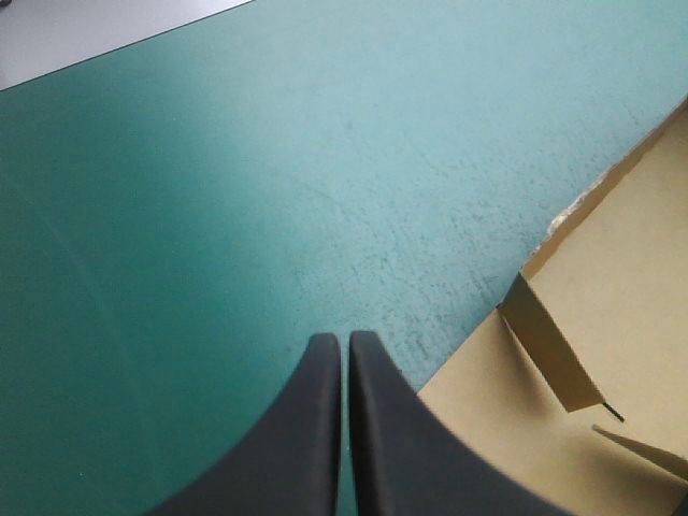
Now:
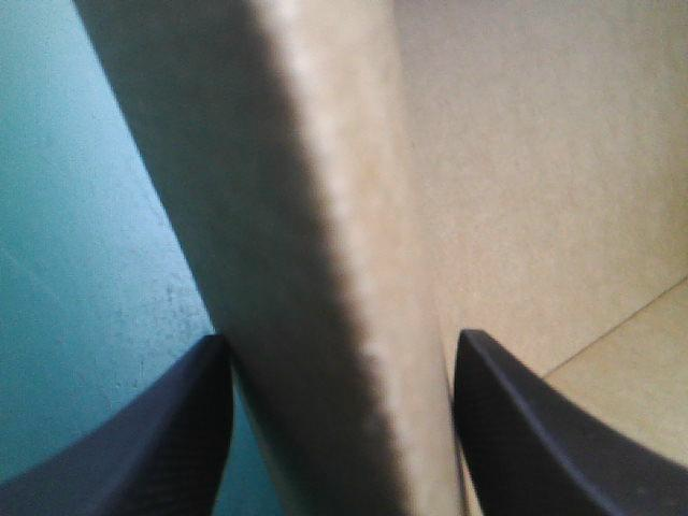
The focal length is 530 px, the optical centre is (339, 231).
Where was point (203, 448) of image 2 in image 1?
on the gripper
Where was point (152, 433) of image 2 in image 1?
on the gripper
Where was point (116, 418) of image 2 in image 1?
on the gripper
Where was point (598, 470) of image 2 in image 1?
on the gripper
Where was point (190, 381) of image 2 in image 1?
on the gripper
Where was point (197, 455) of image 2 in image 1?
on the gripper
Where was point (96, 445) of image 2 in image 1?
on the gripper
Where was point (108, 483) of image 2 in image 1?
on the gripper
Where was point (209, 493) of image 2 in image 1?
on the gripper
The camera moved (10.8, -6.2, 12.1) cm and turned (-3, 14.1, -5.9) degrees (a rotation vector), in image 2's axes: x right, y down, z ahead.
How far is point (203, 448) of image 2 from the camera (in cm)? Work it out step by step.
Match in image 1: it moves with the camera, so can't triangulate
Estimated depth: about 9.7 cm
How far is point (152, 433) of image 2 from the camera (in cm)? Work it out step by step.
Match in image 1: it moves with the camera, so can't triangulate
Estimated depth: about 7.7 cm
